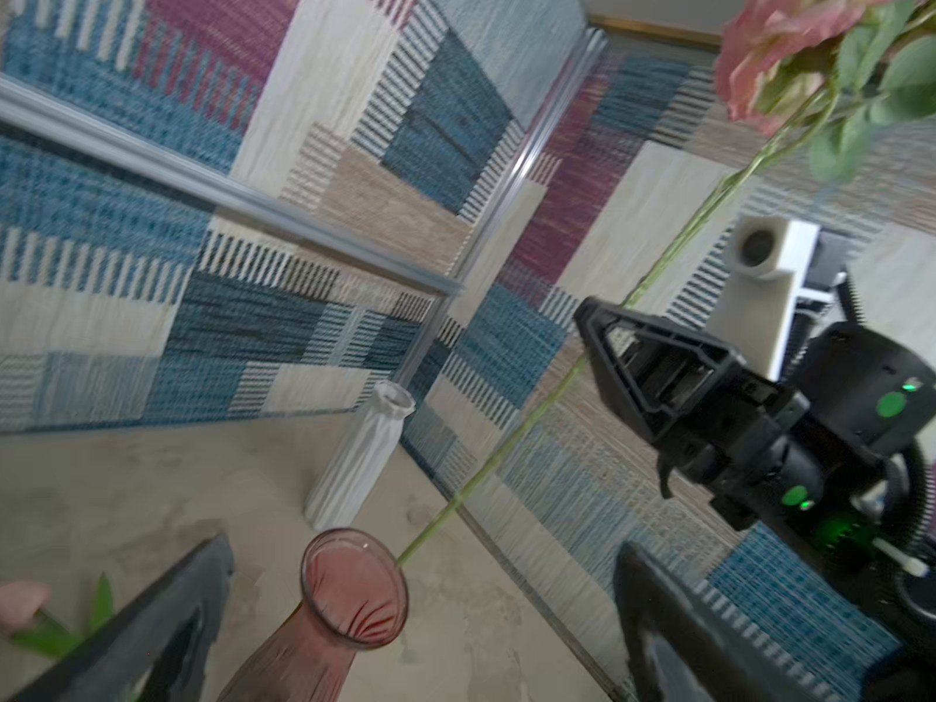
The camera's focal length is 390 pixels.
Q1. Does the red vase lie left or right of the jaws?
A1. left

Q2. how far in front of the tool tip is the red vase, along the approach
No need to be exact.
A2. 4 inches

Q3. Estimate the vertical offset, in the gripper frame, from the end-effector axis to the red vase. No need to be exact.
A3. down 11 inches

